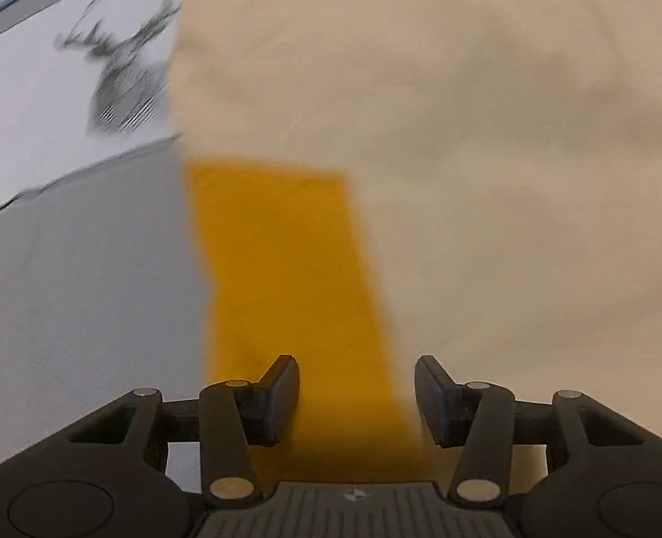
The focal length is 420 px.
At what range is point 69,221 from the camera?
0.238 metres

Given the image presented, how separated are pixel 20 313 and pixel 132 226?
100 mm

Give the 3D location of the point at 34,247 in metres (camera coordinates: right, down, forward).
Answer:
(-0.203, -0.014, 0.233)

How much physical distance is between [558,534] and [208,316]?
0.611 feet

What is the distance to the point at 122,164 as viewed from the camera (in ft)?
0.821

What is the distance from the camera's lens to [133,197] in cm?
23.9

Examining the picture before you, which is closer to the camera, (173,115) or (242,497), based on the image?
(242,497)

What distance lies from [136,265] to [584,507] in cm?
23.2

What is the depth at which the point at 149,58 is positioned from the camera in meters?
0.292

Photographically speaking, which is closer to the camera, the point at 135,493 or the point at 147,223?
the point at 135,493

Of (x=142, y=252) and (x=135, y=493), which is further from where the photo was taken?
(x=142, y=252)

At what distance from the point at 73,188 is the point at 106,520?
26.4 centimetres

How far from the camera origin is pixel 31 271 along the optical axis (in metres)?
0.227

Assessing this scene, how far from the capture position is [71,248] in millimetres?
230

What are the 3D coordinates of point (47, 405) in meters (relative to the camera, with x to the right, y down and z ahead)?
(-0.167, 0.079, 0.194)

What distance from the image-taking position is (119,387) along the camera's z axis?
19.6 cm

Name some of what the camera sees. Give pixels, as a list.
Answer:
- cream garment (539, 141)

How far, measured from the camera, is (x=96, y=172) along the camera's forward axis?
25.0 cm
